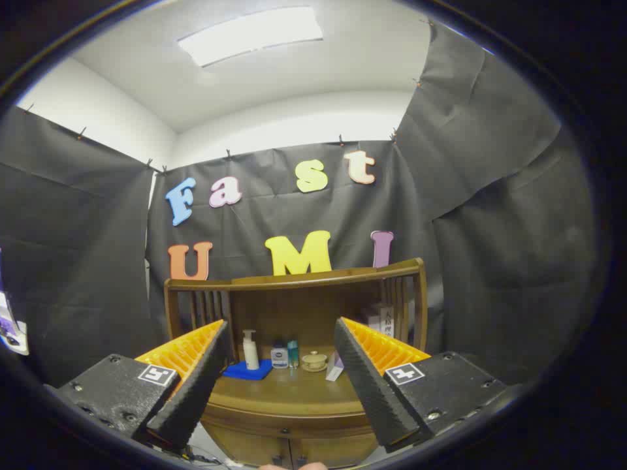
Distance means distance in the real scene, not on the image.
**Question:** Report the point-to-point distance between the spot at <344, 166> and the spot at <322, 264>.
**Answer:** 2.2 ft

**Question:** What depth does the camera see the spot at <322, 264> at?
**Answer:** 3.3 ft

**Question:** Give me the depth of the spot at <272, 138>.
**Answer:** 5.3 ft

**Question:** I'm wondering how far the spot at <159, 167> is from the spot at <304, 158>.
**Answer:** 4.2 ft

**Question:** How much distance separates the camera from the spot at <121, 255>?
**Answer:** 2.7 ft

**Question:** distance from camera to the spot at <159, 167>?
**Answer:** 4.5 ft

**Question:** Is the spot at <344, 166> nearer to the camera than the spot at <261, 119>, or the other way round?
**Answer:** the spot at <344, 166>

